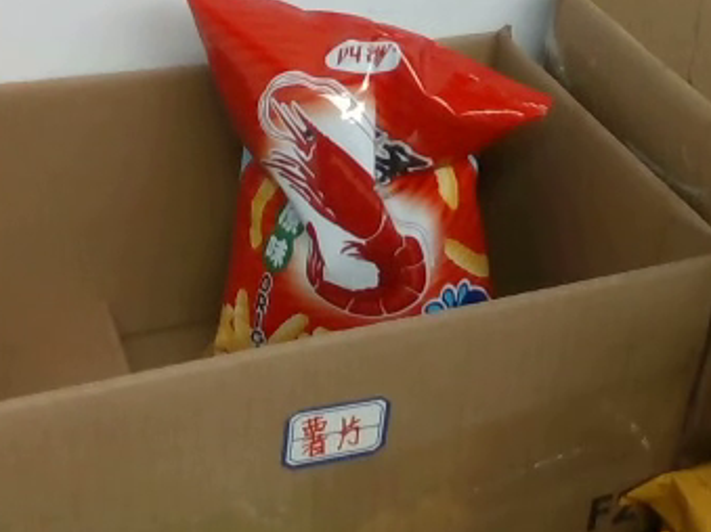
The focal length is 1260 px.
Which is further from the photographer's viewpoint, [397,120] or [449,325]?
[397,120]

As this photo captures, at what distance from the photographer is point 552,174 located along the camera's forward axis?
0.625 meters

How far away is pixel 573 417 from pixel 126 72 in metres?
0.256

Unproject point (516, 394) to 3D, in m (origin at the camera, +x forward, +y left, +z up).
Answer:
(0.476, -0.061, -0.049)

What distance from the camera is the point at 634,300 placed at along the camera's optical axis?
18.92 inches

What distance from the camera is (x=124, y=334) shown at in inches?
25.38

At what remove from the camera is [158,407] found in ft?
1.308

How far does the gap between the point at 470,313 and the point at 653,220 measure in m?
0.140

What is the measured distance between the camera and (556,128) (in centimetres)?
61.7

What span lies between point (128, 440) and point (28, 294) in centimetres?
23.0

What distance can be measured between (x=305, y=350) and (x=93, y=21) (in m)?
0.243

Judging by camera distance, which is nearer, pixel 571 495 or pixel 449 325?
pixel 449 325

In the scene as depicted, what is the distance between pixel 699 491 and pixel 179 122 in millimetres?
287

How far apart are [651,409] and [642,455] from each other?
0.027 metres

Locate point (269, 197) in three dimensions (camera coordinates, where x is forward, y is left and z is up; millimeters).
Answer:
(560, 38, 30)

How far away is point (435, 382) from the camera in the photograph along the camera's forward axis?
0.450m

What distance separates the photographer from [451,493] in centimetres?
48.9

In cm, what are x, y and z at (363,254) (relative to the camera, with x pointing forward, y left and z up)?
(53.5, -0.3, 0.5)

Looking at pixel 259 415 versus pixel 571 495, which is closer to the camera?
pixel 259 415

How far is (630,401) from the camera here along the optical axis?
0.517 m

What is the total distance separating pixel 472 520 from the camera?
0.505 meters
